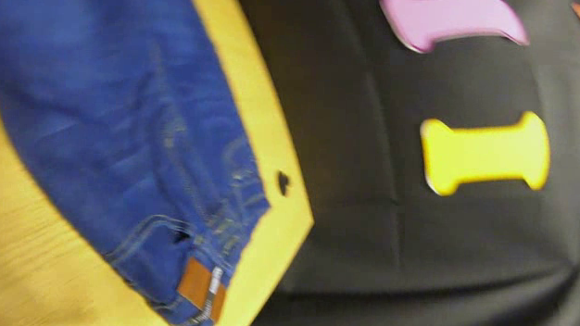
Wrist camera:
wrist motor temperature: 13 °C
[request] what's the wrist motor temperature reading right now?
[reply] the wrist motor is at 13 °c.
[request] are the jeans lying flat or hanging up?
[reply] lying flat
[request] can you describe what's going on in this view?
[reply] a pair of blue jeans is lying on a light wooden surface with a brown patch near one end. next to it is a black surface with a yellow shape and a pinkish purple shape on it. the picture is a bit blurry.
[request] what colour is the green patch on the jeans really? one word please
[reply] brown
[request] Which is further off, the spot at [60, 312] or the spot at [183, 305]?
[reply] spot at [183, 305]
